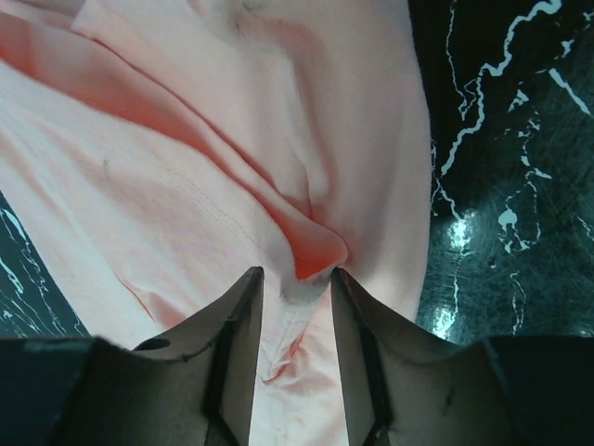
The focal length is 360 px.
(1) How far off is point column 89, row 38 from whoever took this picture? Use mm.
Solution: about 136mm
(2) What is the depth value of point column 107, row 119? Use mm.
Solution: about 144mm
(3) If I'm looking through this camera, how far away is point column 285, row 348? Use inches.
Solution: about 7.7in
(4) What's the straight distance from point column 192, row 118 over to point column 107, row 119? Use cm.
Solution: about 3.5cm
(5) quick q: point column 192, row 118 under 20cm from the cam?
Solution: yes
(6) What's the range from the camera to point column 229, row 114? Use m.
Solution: about 0.137m
